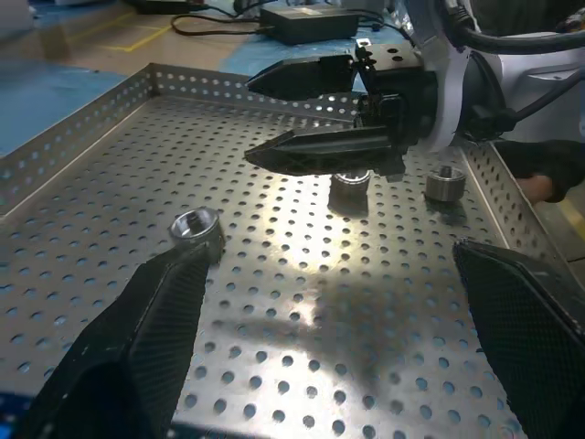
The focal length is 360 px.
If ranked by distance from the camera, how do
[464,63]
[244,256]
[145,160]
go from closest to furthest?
1. [464,63]
2. [244,256]
3. [145,160]

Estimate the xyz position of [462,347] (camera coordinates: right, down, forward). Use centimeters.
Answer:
(10.3, 7.5, 21.4)

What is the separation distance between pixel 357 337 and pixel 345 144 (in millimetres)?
113

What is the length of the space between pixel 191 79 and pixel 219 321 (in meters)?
0.360

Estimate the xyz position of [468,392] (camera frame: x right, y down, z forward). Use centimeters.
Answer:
(9.6, 9.2, 19.3)

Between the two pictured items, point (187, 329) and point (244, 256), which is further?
point (244, 256)

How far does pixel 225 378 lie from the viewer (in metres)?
0.190

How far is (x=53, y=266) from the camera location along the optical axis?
9.50 inches

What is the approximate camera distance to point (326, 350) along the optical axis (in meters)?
0.207

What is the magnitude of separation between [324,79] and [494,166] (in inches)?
7.83

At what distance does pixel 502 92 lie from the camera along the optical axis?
0.194 meters

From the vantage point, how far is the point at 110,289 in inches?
9.06

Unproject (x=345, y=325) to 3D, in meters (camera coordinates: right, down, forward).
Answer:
(0.032, 0.063, 0.221)

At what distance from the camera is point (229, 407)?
0.179 metres

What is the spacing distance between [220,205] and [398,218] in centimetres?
15.3

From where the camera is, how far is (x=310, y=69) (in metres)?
0.236

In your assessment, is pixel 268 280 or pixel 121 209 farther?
pixel 121 209

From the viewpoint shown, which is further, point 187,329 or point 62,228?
point 62,228

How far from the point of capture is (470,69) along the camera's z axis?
7.61 inches

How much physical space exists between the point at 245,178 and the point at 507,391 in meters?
0.289

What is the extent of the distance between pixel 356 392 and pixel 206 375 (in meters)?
0.081

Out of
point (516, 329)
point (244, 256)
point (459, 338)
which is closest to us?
point (516, 329)

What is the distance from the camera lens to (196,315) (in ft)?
0.296
